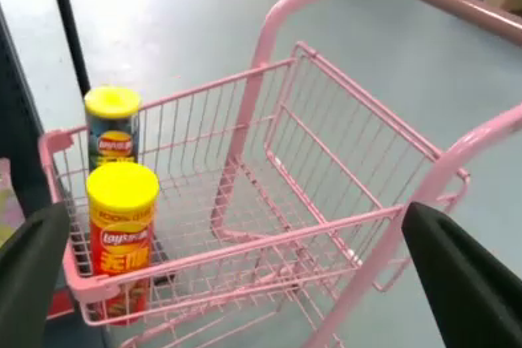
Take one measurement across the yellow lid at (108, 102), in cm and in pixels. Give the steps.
True span ≈ 6.7 cm
Endpoints: (85, 102), (140, 102)
Span in pixels = 140 - 85 = 55 px
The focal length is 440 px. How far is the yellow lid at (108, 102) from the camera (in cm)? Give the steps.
Depth = focal length · true span / span in pixels = 440 · 6.7 / 55 = 53.6 cm
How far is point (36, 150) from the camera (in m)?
0.855
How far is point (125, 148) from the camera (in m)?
0.574
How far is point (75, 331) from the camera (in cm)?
111.8
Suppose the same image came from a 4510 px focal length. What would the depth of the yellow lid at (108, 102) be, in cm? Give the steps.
Depth = focal length · true span / span in pixels = 4510 · 6.7 / 55 = 549.4 cm
